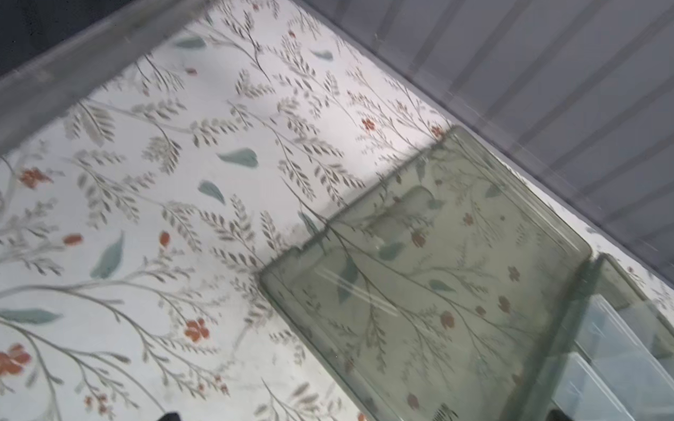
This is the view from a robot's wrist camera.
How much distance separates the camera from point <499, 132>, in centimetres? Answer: 47.7cm
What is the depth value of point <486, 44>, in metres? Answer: 0.412m
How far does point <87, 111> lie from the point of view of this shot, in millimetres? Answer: 280mm
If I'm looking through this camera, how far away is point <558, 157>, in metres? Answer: 0.462m
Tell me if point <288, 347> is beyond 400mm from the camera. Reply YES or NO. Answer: NO
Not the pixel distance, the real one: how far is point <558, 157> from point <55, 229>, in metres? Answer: 0.528m
